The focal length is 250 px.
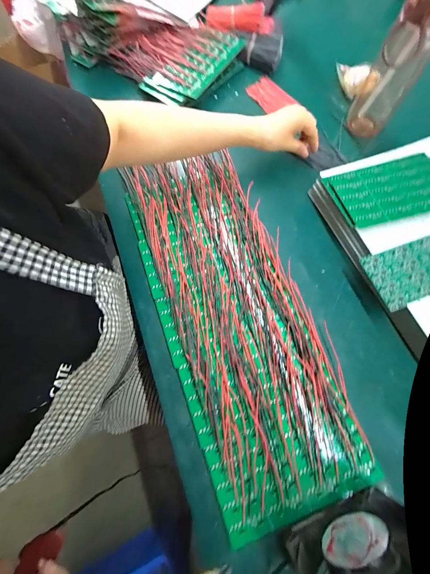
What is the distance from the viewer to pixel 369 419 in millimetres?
312

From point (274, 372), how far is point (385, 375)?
0.152 metres

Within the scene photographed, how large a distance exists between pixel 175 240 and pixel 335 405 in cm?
32.2

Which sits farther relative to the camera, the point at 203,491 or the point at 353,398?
the point at 353,398

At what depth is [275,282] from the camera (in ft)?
1.221

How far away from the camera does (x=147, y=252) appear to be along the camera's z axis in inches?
15.35

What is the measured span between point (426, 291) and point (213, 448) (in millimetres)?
345

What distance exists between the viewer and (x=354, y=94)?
50.0 centimetres

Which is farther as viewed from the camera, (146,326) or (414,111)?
(414,111)

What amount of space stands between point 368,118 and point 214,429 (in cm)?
61.1

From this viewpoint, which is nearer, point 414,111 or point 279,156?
point 279,156

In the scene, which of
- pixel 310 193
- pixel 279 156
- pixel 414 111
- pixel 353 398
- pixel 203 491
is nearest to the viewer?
pixel 203 491

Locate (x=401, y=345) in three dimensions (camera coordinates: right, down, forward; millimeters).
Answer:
(263, 82, 350)

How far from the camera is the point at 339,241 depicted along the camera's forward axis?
0.399 m

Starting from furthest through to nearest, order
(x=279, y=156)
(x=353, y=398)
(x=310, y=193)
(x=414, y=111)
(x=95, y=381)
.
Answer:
(x=414, y=111) → (x=279, y=156) → (x=310, y=193) → (x=353, y=398) → (x=95, y=381)

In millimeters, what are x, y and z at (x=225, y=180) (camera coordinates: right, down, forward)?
(19, -185, 431)

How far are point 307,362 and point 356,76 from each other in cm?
56.9

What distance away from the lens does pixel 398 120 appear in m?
0.581

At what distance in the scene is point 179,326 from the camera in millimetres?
353

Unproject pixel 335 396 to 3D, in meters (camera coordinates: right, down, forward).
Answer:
(0.154, 0.140, 0.319)

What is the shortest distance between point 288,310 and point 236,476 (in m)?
0.216

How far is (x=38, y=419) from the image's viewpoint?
20.5 centimetres

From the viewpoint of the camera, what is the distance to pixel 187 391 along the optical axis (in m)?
0.322
